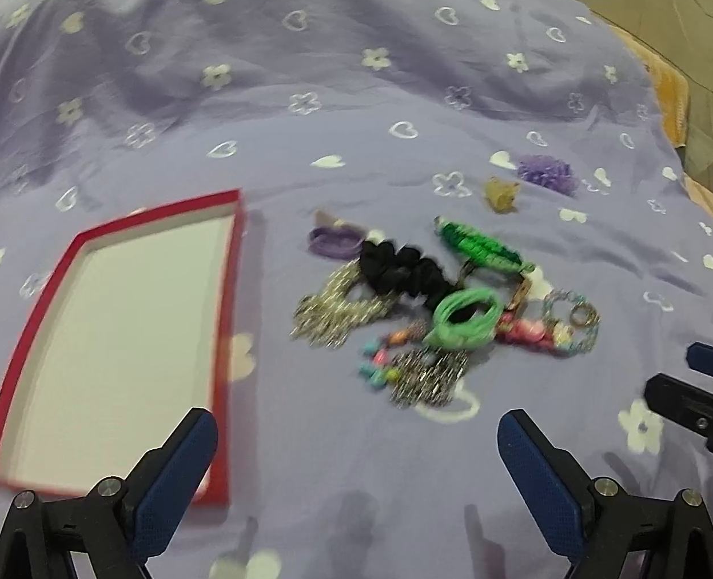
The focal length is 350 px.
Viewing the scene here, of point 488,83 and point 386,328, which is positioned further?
point 488,83

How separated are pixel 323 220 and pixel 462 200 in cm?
15.9

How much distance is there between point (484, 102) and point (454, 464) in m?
0.55

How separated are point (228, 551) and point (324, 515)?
0.05 m

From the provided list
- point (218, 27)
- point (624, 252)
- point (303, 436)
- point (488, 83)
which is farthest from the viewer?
point (488, 83)

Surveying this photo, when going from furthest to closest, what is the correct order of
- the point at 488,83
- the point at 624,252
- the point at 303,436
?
the point at 488,83
the point at 624,252
the point at 303,436

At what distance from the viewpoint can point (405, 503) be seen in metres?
0.15

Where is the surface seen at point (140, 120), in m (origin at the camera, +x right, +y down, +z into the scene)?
(-0.312, -0.253, 0.403)

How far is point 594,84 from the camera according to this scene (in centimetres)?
48.6

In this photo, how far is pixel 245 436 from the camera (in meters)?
0.18

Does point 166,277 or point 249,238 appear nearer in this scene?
point 166,277

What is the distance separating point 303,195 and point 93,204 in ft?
0.94

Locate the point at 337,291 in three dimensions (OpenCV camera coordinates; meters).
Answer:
(-0.014, 0.001, 0.258)

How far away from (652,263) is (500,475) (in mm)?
318

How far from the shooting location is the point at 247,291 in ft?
0.87

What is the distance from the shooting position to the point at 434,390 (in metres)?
0.20

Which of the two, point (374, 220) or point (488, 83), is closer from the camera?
point (374, 220)

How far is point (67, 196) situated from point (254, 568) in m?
0.51

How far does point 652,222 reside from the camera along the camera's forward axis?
430 millimetres

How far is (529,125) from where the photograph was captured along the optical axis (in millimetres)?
515

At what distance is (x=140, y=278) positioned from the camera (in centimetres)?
28.6

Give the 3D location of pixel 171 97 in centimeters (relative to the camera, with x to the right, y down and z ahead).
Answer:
(-26.6, -28.4, 40.8)

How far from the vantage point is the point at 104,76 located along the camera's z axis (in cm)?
35.0
